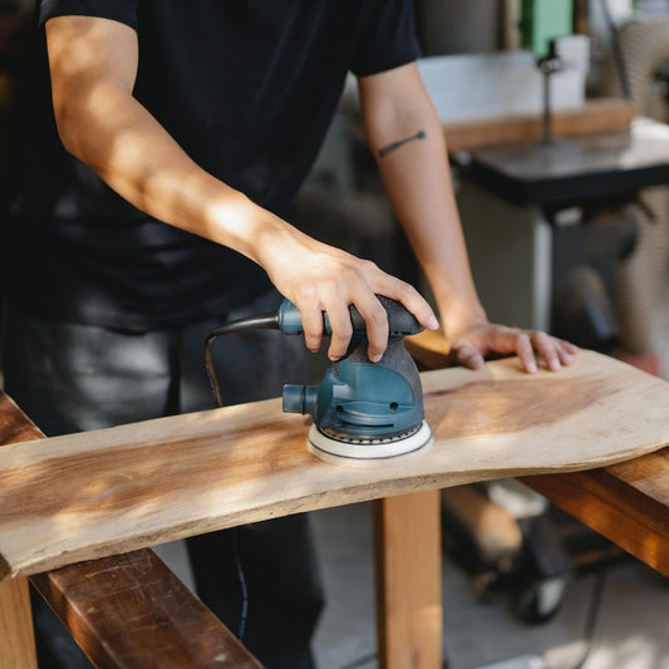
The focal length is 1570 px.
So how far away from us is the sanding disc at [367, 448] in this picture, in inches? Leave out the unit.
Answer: 63.5
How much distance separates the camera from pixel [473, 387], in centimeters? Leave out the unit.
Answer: 178.7
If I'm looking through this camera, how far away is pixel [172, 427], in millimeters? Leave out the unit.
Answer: 1700
